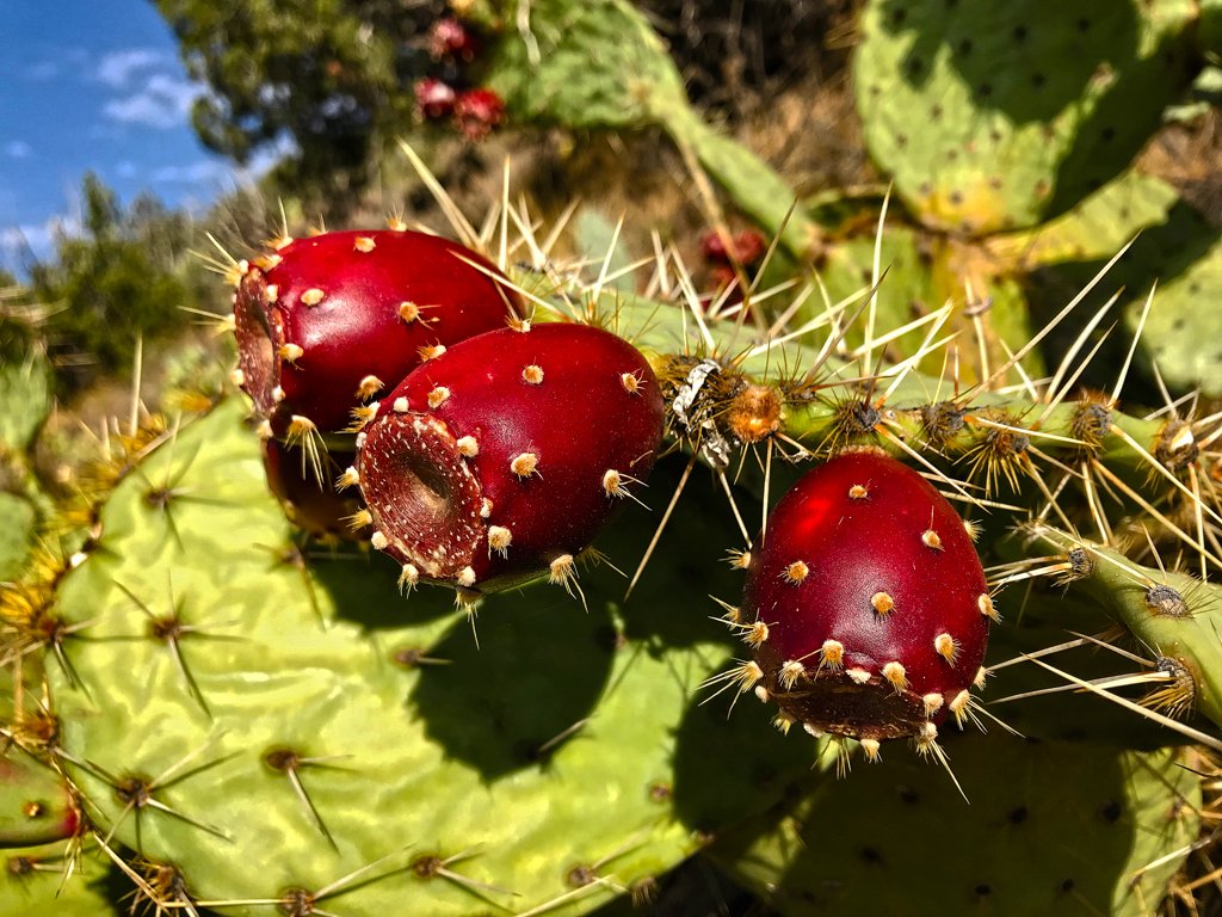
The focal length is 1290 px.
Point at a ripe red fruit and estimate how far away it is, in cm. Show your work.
Position in the image: (507, 455)
Edges: (372, 541), (649, 367)
Size in pixels = √((649 - 372)² + (541 - 367)²) = 327 px
Actual size ≈ 6.2 cm
Distance from the camera = focal length × actual size / size in pixels = 1290 × 6.2 / 327 = 24.5 cm
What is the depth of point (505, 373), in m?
0.247
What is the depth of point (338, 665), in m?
0.327
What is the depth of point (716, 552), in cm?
34.0
